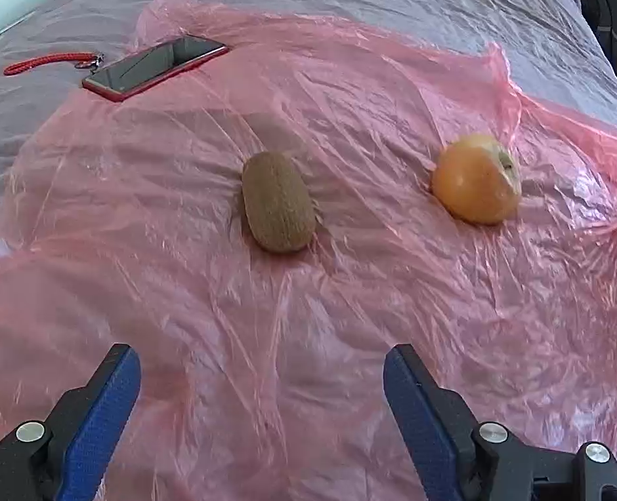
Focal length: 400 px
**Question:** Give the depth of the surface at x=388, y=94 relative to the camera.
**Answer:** Approx. 34.3 centimeters

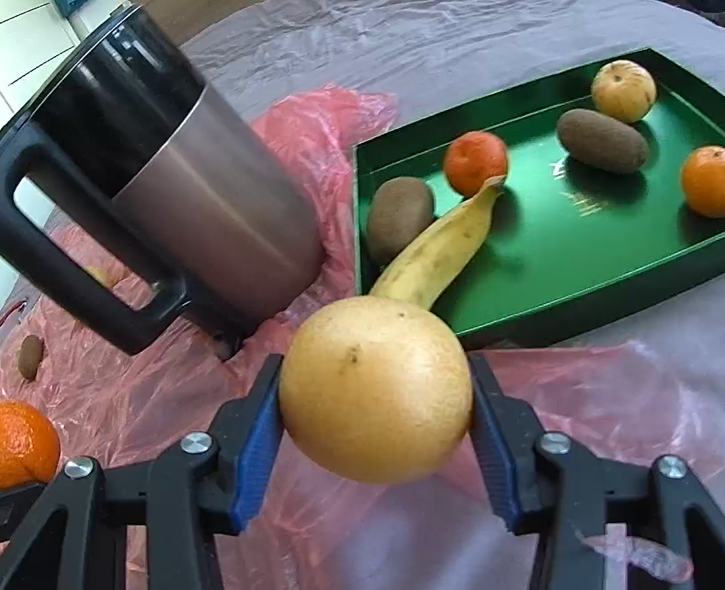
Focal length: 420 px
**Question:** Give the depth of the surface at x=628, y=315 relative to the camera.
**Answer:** Approx. 17.4 centimeters

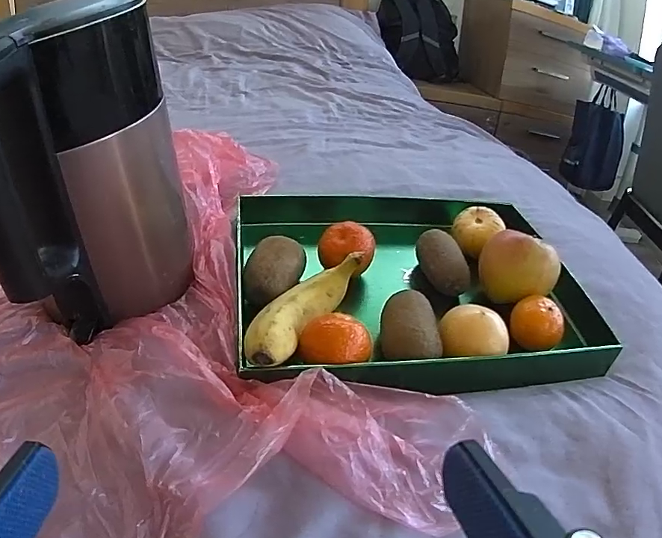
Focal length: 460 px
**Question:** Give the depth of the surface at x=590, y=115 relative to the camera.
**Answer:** Approx. 142.4 centimeters

